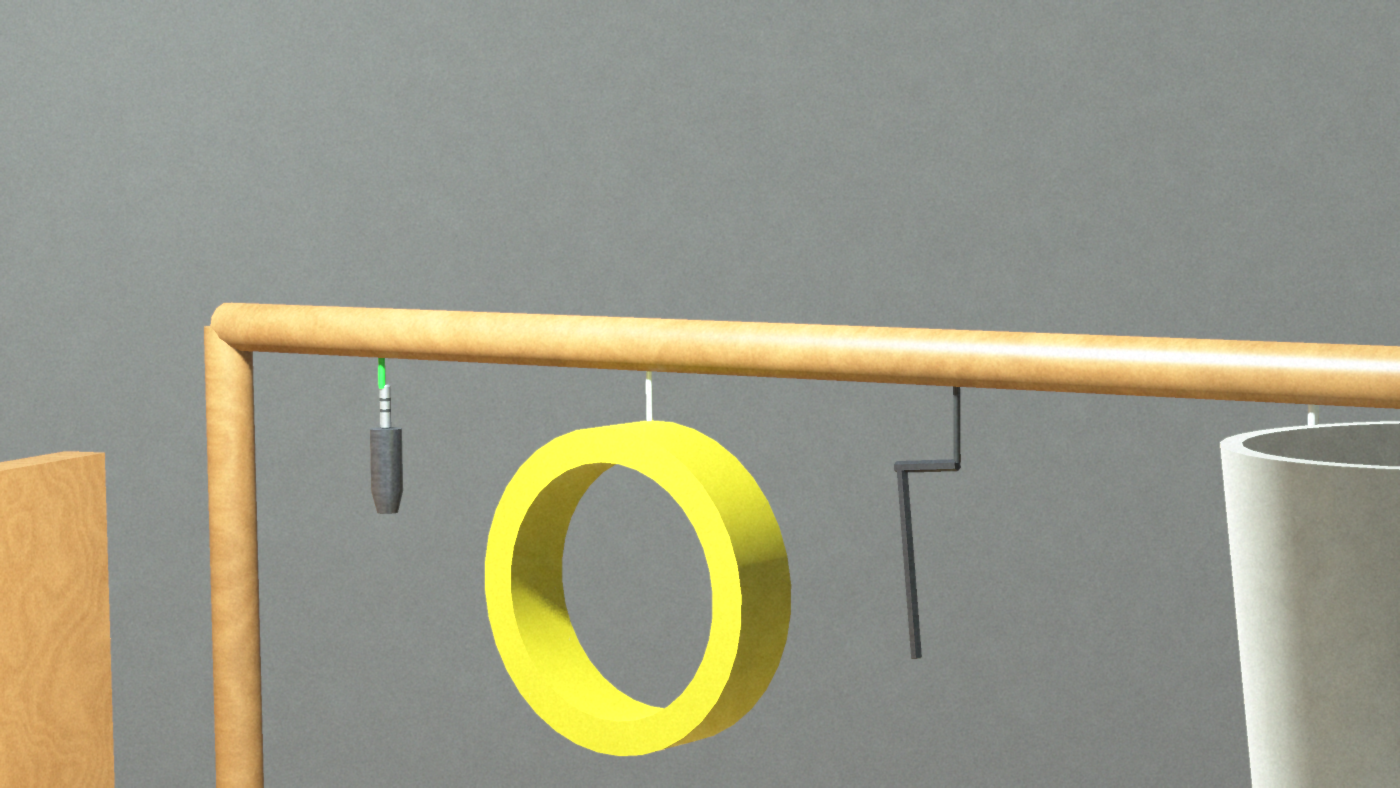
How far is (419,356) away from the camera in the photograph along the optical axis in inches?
41.10

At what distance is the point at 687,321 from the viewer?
97.8cm

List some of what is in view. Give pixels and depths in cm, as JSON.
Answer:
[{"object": "plug", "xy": [386, 459], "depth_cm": 105.9}]

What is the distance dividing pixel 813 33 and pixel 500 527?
10.016ft

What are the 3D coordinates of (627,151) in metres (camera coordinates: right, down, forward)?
(-0.086, -0.288, 3.987)

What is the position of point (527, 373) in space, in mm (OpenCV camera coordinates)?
(-205, -24, 3990)

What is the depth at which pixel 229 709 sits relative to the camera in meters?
1.11

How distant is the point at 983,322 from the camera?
407.3 centimetres

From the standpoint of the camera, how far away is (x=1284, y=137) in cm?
411.3

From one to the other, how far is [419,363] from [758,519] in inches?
119.21

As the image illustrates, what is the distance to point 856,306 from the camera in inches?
159.29

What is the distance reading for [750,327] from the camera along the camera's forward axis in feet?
3.15

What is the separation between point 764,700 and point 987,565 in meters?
0.32

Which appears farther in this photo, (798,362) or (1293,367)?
(798,362)

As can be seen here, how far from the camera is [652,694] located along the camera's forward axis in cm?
404.6

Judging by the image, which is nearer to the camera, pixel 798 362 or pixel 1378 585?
pixel 1378 585

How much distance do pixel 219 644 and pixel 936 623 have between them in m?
3.03

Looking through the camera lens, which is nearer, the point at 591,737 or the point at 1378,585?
the point at 1378,585
